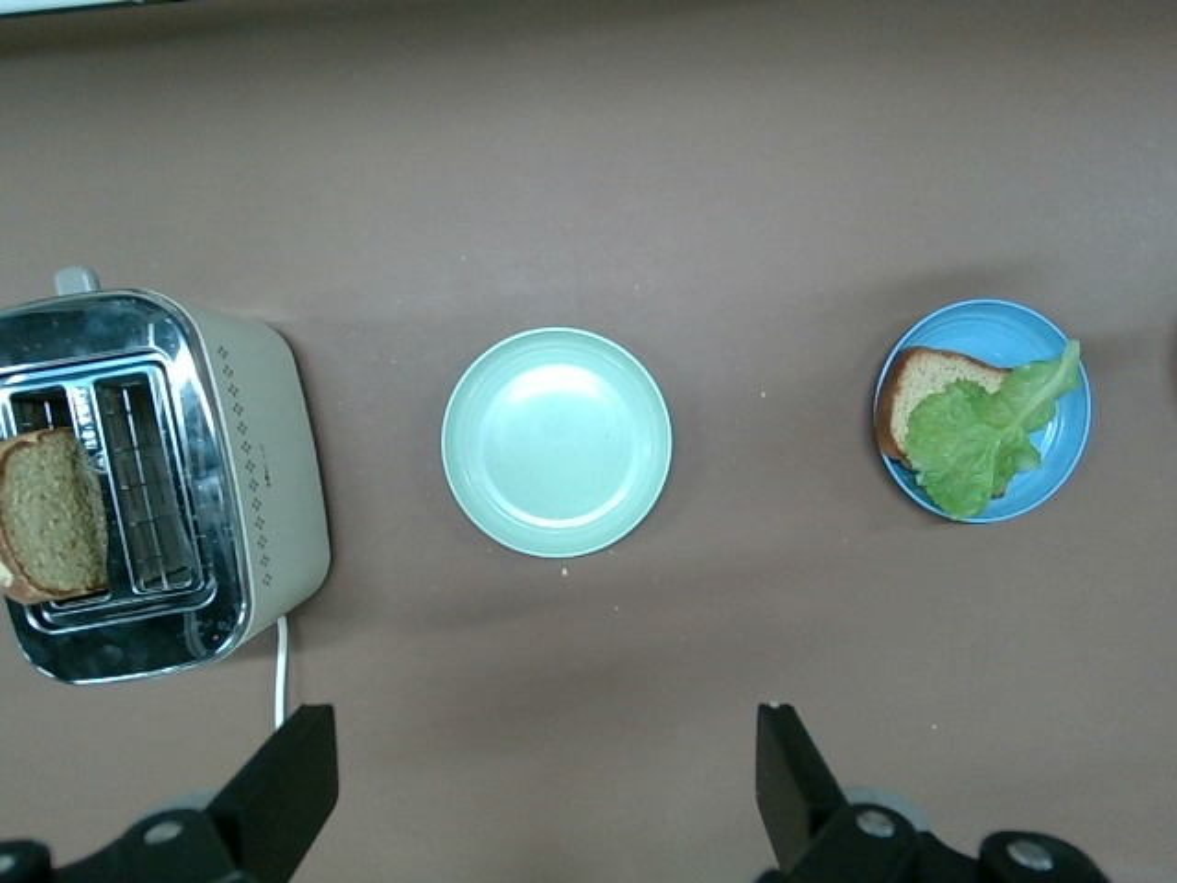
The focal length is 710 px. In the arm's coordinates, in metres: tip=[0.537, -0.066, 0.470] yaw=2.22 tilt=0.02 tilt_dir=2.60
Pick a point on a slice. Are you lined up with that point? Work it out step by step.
Slice: pixel (50, 497)
Where the gripper would land: (572, 477)
Error right in the picture ~ -0.318 m
Error up in the picture ~ 0.018 m (measured parallel to the ground, though from here the point appears below the landing spot)
Picture right, in the arm's axes = (cos(yaw), sin(yaw)) = (cos(2.22), sin(2.22)) = (-0.605, 0.797)
Picture up, in the arm's axes = (-sin(yaw), cos(yaw)) = (-0.797, -0.605)
Move = error right * picture right + error up * picture up = -0.318 * (-0.605, 0.797) + 0.018 * (-0.797, -0.605) = (0.178, -0.264) m
Target = tip + move = (0.537, -0.066) + (0.178, -0.264) = (0.715, -0.330) m
Length of the move = sqrt(0.178**2 + (-0.264)**2) = 0.318 m
Lined up (within 0.02 m)? 0.318 >= 0.02, so no
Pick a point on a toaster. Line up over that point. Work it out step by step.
Toaster: pixel (181, 403)
Where the gripper would land: (572, 477)
Error right in the picture ~ -0.243 m
Error up in the picture ~ 0.073 m
Picture right, in the arm's axes = (cos(yaw), sin(yaw)) = (cos(2.22), sin(2.22)) = (-0.605, 0.797)
Picture up, in the arm's axes = (-sin(yaw), cos(yaw)) = (-0.797, -0.605)
Move = error right * picture right + error up * picture up = -0.243 * (-0.605, 0.797) + 0.073 * (-0.797, -0.605) = (0.089, -0.238) m
Target = tip + move = (0.537, -0.066) + (0.089, -0.238) = (0.626, -0.304) m
Length of the move = sqrt(0.089**2 + (-0.238)**2) = 0.254 m
Already lined up (within 0.02 m)? 0.254 >= 0.02, so no
